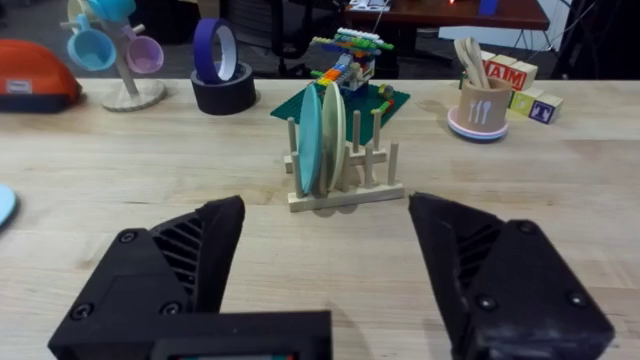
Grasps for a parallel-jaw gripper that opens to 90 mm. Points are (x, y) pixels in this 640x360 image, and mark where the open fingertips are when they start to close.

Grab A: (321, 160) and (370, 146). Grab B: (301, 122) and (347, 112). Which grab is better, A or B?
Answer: B

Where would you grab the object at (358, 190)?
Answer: [[299, 113], [358, 141]]

